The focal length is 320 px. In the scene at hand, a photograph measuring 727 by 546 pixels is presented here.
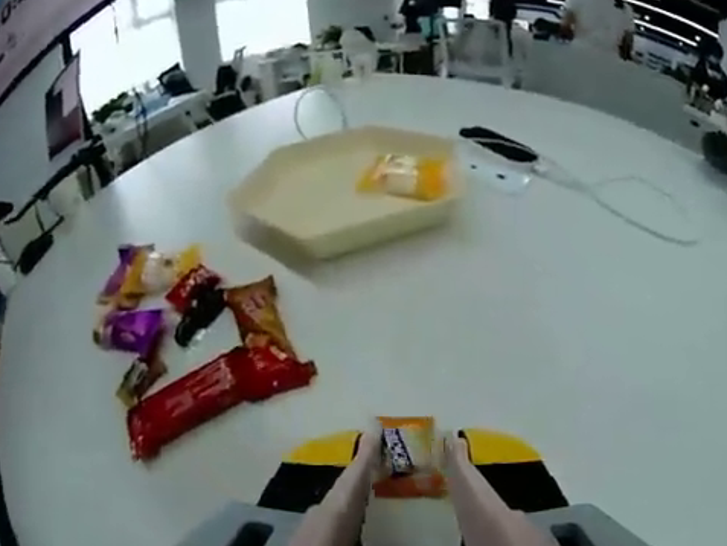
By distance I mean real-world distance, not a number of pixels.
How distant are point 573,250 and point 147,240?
0.416 m

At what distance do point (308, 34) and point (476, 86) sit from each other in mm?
5287

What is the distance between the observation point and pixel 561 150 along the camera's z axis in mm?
362

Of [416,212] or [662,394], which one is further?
[416,212]

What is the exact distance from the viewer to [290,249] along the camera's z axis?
0.249 m

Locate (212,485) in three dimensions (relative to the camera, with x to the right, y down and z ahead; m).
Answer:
(-0.079, 0.102, 0.121)

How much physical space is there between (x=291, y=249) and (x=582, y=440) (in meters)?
0.231

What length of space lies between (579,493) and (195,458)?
0.187m

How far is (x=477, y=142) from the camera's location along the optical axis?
358mm

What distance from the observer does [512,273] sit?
0.201 metres

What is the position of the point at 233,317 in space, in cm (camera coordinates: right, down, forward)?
(-8.6, 2.9, 20.0)

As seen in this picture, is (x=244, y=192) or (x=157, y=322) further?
(x=244, y=192)

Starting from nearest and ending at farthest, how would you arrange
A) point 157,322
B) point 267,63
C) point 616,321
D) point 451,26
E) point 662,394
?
point 662,394
point 616,321
point 157,322
point 451,26
point 267,63

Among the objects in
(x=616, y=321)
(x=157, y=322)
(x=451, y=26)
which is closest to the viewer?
(x=616, y=321)

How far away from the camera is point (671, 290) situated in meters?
0.165

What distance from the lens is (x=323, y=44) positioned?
3.393m

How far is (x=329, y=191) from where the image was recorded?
0.986 ft

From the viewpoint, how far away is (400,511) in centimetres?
10.8

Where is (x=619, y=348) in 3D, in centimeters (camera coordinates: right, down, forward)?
(15.0, 4.5, 14.3)

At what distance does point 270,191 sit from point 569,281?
27.6cm

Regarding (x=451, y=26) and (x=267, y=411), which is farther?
(x=451, y=26)

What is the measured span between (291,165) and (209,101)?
2.174m

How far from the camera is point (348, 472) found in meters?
0.072
